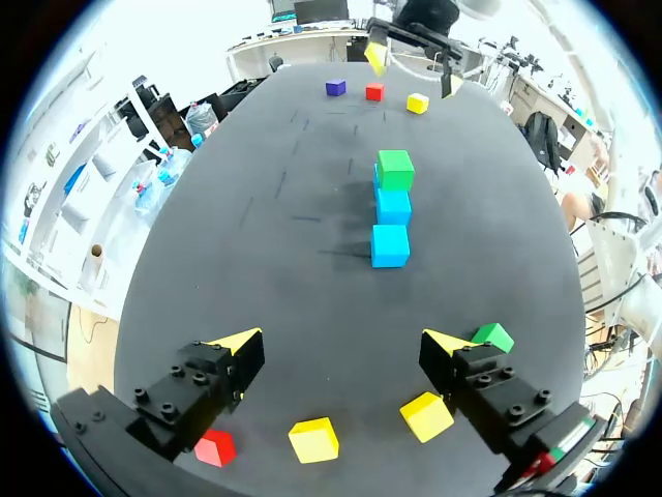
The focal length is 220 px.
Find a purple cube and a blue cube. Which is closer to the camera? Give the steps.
Purple cube: at (336, 87), depth ≈ 34.7 cm
Blue cube: at (389, 238), depth ≈ 18.6 cm
Compare the depths: 18.6 < 34.7
Closer to the camera: blue cube
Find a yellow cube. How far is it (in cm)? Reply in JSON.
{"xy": [313, 439], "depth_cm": 11.6}
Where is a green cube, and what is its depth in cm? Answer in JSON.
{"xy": [394, 163], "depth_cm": 18.6}
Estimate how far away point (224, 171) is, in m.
0.28
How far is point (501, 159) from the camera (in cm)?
27.7
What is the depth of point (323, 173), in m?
0.26
